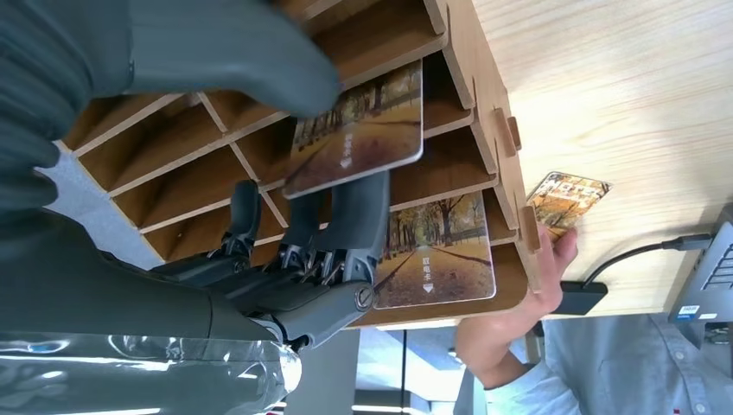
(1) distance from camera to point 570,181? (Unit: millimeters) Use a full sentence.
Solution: The range from the camera to point 570,181 is 270mm.
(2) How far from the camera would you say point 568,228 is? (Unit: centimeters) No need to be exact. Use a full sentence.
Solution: In camera coordinates, point 568,228 has a depth of 31cm.
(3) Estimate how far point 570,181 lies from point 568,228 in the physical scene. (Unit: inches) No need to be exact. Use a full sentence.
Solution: The estimated distance from point 570,181 to point 568,228 is 2in.
